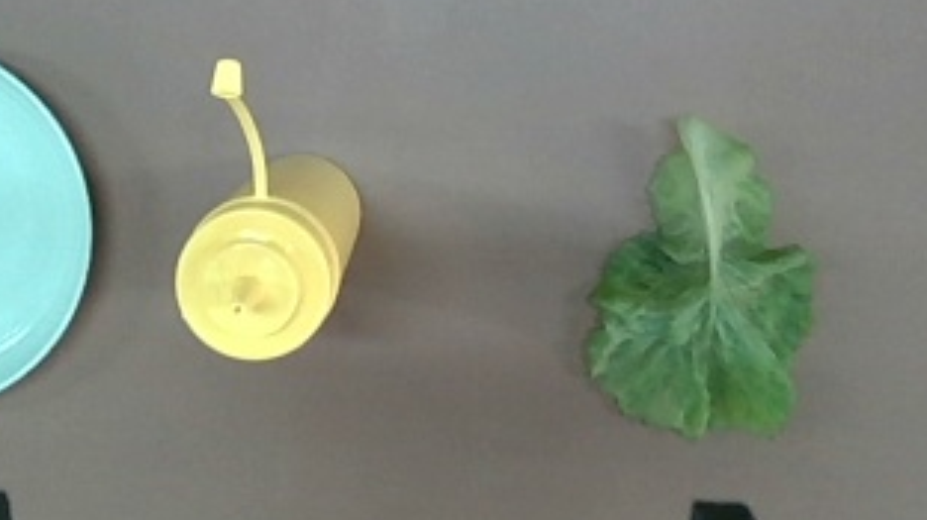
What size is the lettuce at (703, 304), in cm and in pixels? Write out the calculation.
Real size ≈ 15.7 cm
Edges: (675, 431), (739, 141)
Apparent size = √((739 - 675)² + (431 - 141)²) = 297 px
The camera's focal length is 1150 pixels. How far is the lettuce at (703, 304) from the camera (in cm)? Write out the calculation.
Depth = focal length · real size / apparent size = 1150 · 15.7 / 297 = 60.8 cm
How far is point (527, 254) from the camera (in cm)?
61.3
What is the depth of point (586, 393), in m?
0.619
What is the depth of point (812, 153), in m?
0.605
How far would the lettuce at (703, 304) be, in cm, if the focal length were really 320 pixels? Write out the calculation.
Depth = focal length · real size / apparent size = 320 · 15.7 / 297 = 16.9 cm
